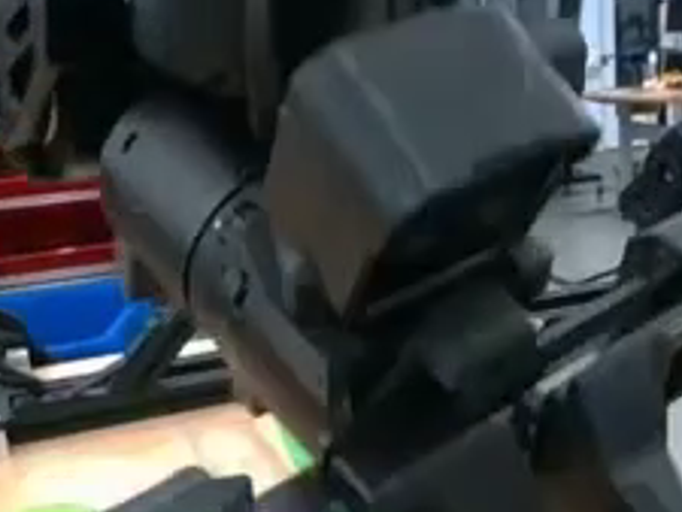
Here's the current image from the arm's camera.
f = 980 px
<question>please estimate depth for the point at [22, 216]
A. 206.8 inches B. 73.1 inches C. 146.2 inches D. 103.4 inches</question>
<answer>C</answer>
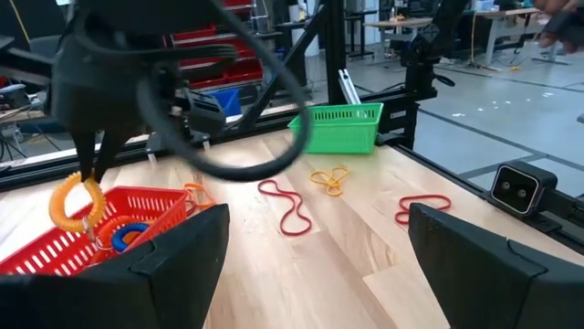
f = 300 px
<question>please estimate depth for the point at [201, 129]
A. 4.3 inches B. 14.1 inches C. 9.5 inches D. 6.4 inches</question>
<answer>C</answer>
